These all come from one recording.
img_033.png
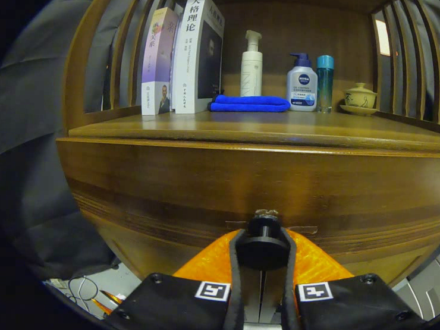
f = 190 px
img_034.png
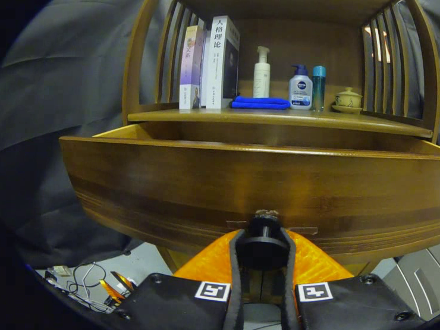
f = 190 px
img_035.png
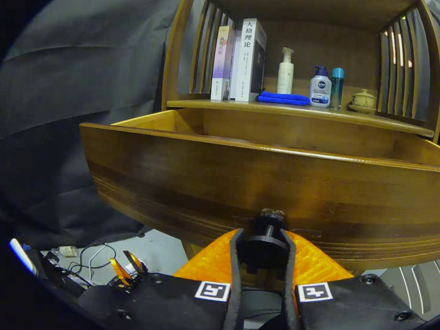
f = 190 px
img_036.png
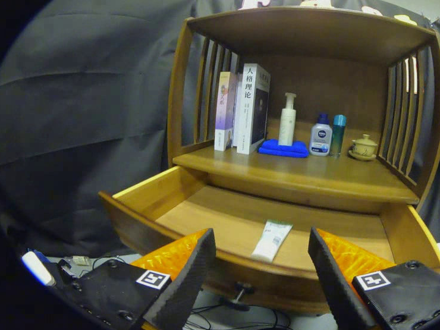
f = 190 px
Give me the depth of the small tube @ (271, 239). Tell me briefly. 0.325 m from the camera.
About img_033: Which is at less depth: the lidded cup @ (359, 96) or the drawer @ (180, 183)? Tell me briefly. The drawer is the nearer one.
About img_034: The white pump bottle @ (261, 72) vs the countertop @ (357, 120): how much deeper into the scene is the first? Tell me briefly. Estimated 0.219 m.
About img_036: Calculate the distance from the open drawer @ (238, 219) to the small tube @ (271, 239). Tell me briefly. My estimate is 0.100 m.
